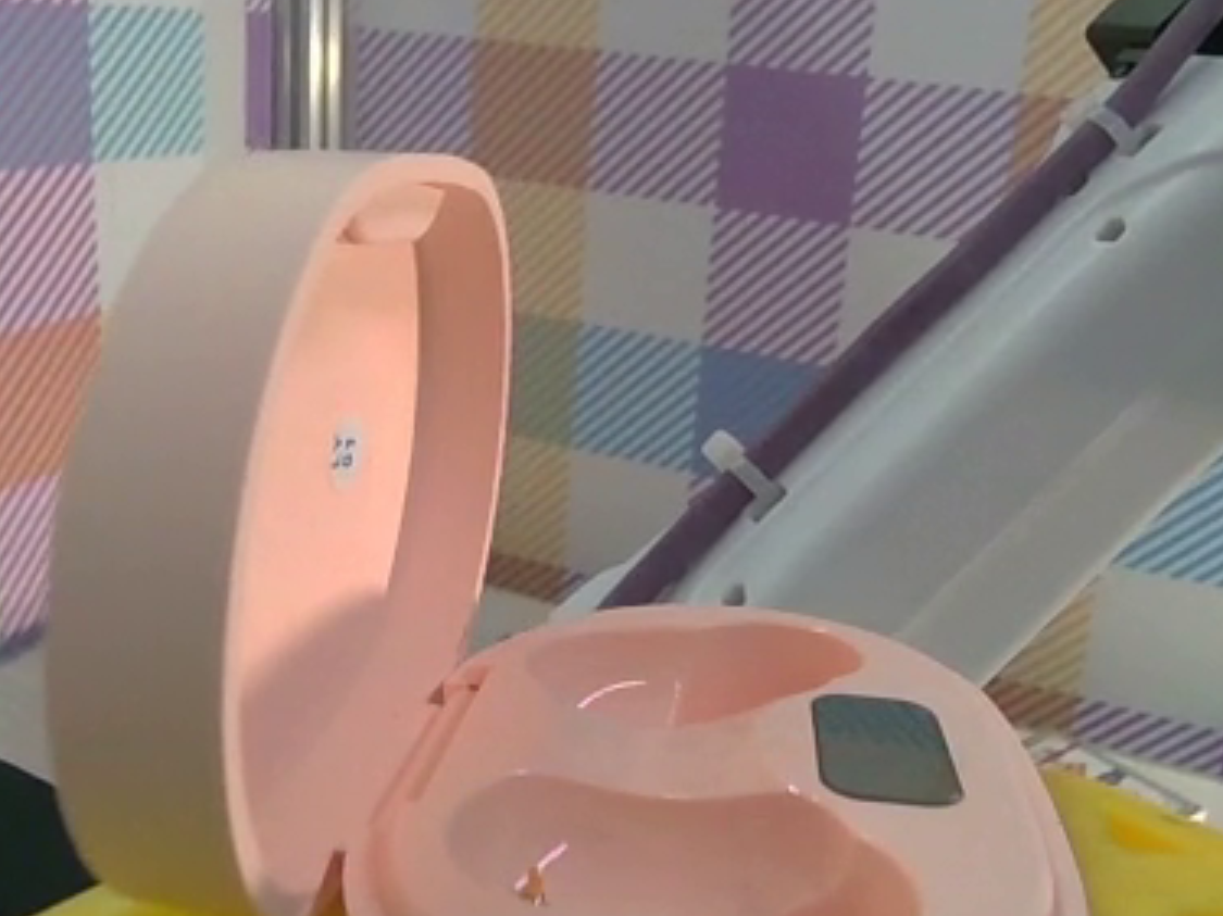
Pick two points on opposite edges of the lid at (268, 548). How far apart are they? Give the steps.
True size ≈ 3.9 cm
Endpoints: (204, 906), (339, 155)
Size in pixels = √((339 - 204)² + (906 - 155)²) = 763 px
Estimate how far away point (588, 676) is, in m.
0.092
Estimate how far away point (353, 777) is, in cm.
7.9
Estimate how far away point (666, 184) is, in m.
0.811
